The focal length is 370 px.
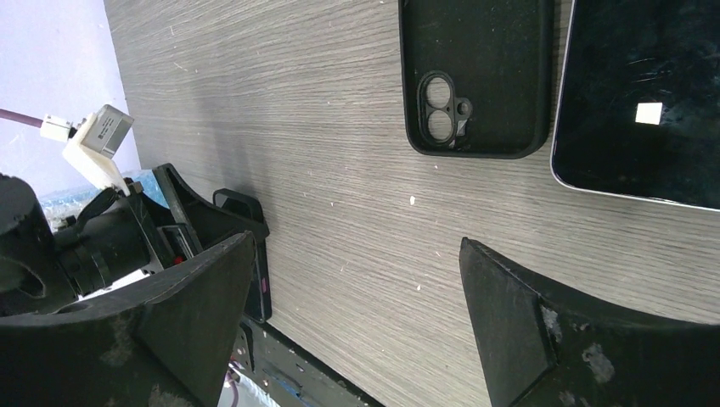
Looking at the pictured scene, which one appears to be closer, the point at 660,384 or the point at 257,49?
the point at 660,384

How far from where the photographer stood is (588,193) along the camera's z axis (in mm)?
165

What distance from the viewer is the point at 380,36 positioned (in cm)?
22.2

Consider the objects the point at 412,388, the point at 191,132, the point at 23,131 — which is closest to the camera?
the point at 412,388

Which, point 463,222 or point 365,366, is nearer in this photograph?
point 463,222

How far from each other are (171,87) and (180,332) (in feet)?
1.49

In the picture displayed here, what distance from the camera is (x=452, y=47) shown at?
0.19 meters

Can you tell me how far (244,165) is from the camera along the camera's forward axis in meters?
0.38

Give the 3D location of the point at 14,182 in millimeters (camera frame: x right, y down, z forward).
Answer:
(-212, -13, 221)

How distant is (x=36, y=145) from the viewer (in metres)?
0.59

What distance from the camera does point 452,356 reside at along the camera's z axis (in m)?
0.25

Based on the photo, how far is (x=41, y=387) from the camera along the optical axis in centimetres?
5.6

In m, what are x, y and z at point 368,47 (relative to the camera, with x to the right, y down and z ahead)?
(0.004, -0.099, 0.231)

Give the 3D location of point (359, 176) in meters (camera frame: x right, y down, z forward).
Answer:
(-0.002, -0.020, 0.266)

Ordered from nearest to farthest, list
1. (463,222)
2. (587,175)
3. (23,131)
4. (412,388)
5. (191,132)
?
(587,175) → (463,222) → (412,388) → (191,132) → (23,131)

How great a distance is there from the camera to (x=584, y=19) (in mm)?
142

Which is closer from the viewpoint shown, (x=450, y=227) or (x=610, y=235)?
(x=610, y=235)

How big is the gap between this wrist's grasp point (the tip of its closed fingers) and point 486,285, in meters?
0.05

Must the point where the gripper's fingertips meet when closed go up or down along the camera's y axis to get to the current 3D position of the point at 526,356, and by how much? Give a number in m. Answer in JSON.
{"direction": "down", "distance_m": 0.021}

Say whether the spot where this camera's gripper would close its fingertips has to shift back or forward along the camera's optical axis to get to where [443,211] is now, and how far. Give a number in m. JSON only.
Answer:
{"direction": "forward", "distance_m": 0.073}

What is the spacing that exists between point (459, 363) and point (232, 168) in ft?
0.97

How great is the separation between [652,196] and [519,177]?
0.186 feet

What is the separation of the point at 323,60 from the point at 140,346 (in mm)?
230

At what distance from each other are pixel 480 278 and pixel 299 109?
0.22 metres

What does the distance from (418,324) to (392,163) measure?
0.12m

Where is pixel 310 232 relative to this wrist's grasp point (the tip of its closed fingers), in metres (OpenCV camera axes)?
(-0.043, 0.008, 0.177)

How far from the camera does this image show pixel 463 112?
0.644 ft
